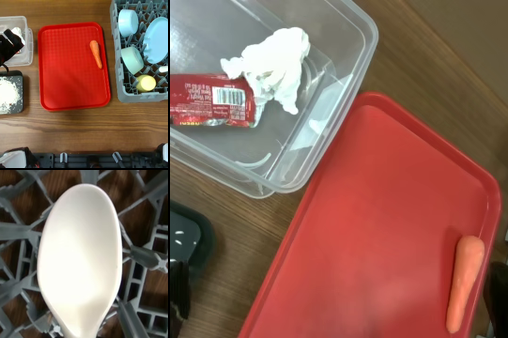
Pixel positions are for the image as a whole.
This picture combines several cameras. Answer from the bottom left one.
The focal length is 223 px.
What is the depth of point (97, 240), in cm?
10.0
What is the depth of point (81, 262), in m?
0.098
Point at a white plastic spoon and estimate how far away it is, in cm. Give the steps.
Position in the image: (80, 259)
Opposite edges: (39, 286), (119, 286)
Size in pixels = 119 - 39 = 80 px
Real size ~ 3.5 cm
Distance = focal length * real size / size in pixels = 223 * 3.5 / 80 = 9.8 cm
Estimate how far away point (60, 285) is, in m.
0.096
